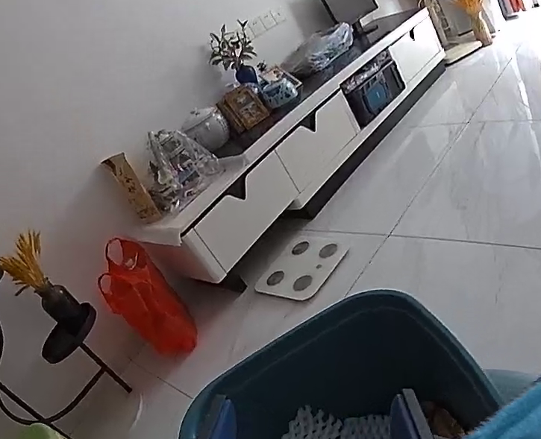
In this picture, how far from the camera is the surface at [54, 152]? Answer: About 152 centimeters.
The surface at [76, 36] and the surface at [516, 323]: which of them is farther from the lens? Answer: The surface at [76, 36].
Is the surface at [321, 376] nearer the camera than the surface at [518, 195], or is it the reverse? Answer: The surface at [321, 376].
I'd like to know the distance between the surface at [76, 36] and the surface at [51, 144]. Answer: About 43 centimeters.
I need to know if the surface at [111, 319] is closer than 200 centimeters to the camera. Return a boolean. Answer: True
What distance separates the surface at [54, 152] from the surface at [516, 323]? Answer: About 154 centimeters.
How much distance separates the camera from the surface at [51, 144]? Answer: About 151 centimeters.
